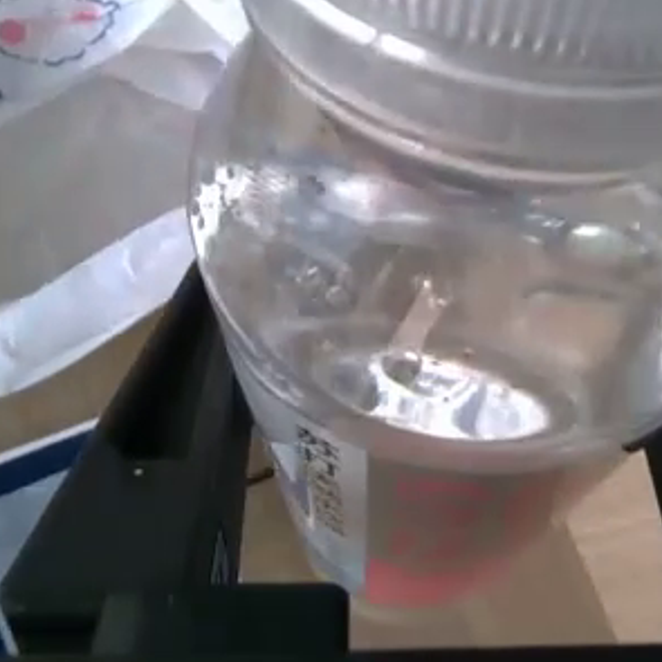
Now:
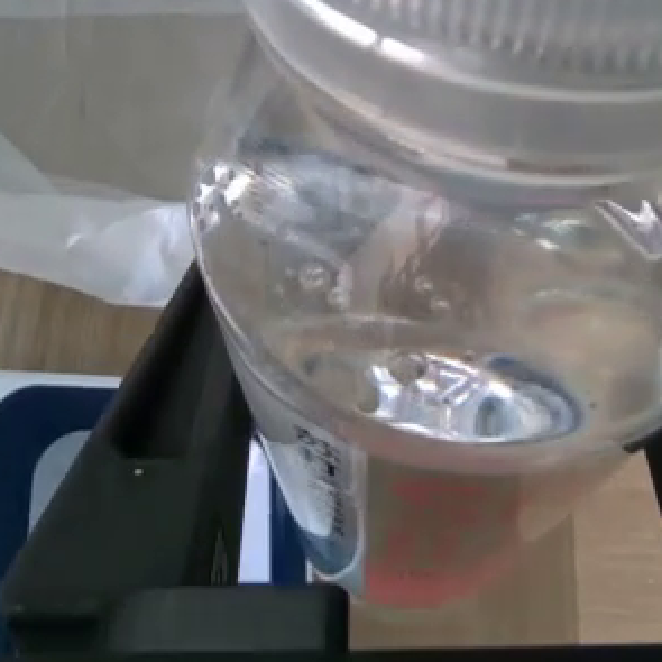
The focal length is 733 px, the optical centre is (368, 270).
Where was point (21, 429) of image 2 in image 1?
out of view
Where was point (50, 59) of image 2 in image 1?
out of view
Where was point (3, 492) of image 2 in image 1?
out of view
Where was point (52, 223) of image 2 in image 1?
out of view
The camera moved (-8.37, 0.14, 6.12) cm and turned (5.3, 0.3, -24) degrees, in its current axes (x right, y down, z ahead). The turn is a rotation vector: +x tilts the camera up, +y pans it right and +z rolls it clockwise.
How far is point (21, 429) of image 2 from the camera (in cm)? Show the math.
Same point in image 1: out of view, so can't triangulate
Estimated depth ≈ 17.2 cm
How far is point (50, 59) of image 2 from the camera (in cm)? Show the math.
Same point in image 1: out of view, so can't triangulate
Estimated depth ≈ 26.0 cm
